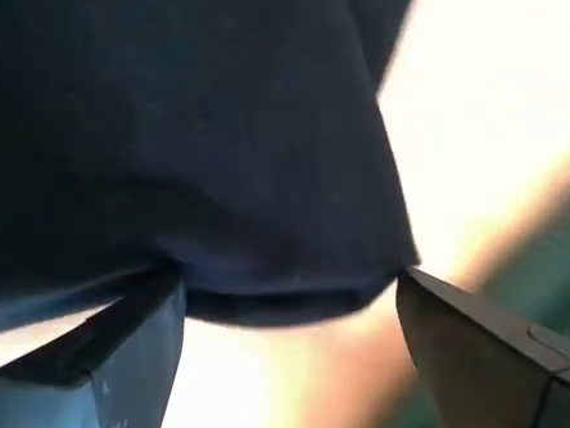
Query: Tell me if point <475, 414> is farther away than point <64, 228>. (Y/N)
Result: N.
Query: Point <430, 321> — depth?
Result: 9.3 cm.
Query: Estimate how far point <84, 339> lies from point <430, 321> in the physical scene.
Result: 7.0 cm.
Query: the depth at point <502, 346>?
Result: 7.0 cm.
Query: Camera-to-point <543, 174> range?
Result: 14.6 cm.
